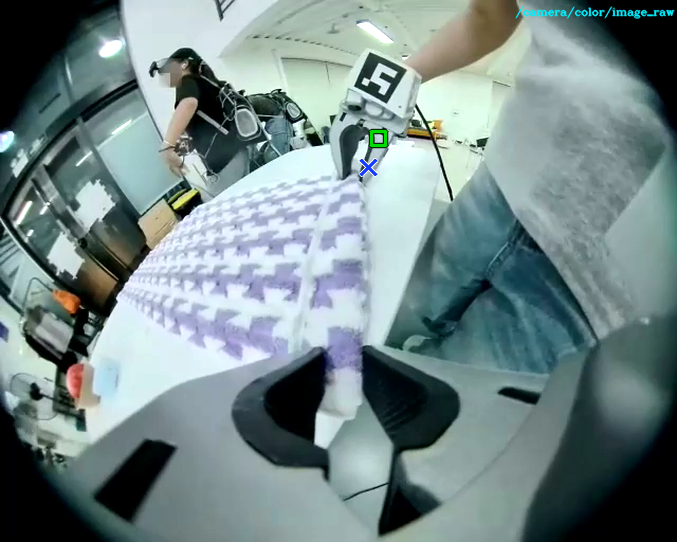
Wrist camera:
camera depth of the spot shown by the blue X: 22.3 cm.
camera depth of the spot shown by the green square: 19.2 cm.
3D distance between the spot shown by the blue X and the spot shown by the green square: 4.5 cm.
